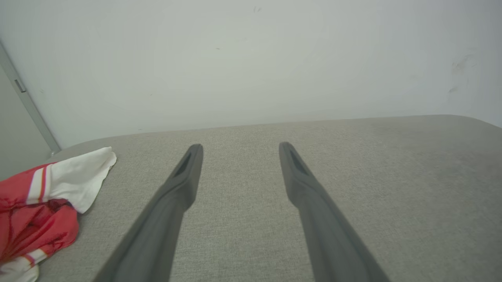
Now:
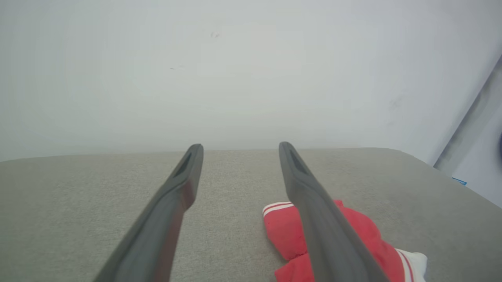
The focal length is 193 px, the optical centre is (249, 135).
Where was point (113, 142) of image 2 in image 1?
[172, 124]
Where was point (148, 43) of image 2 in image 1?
[197, 26]
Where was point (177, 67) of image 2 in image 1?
[224, 47]
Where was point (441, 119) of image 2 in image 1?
out of view
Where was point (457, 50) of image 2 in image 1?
out of view
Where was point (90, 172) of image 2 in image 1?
[162, 143]
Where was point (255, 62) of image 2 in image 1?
[299, 33]
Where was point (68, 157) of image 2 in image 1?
[140, 133]
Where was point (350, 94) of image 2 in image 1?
[405, 58]
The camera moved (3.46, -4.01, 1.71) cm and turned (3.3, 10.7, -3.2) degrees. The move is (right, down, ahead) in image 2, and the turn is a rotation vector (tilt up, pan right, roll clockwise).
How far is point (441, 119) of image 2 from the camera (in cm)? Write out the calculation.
Match in image 1: out of view, so can't triangulate
Estimated depth ≈ 88.1 cm
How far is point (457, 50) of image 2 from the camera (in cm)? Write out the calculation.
Match in image 1: out of view, so can't triangulate
Estimated depth ≈ 72.9 cm
